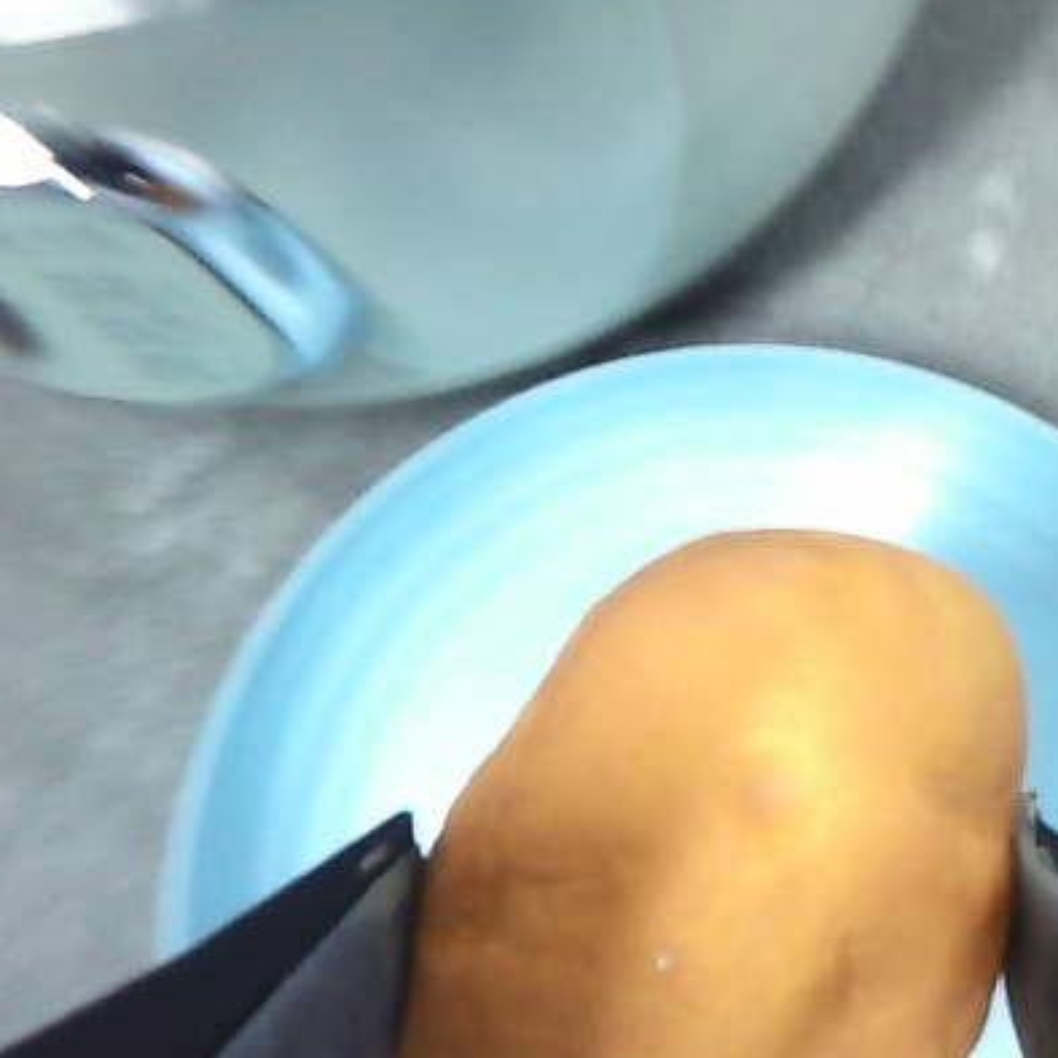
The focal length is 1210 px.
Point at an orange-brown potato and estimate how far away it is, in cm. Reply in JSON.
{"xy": [715, 922], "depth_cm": 10.0}
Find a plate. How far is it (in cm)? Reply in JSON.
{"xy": [422, 621], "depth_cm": 23.8}
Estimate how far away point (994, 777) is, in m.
0.122
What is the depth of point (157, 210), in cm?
15.4
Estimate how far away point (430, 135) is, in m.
0.158
